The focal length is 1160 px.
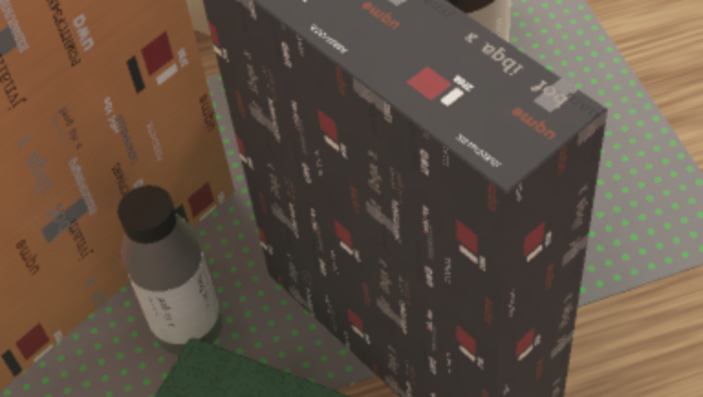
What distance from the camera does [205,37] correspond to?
2.878 feet

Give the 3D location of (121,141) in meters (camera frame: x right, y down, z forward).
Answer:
(-0.132, -0.033, 0.667)

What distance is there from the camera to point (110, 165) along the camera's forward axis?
67.1 cm

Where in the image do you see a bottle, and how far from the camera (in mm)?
[167,269], 642 mm

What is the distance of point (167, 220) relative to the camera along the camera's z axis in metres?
0.623

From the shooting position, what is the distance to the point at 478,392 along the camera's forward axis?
1.910 feet

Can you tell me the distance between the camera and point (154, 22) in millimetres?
633

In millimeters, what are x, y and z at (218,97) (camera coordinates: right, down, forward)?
(-96, -73, 838)

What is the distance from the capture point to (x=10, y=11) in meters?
0.551

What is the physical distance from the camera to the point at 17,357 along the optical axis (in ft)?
2.306

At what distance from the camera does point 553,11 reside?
2.834 ft
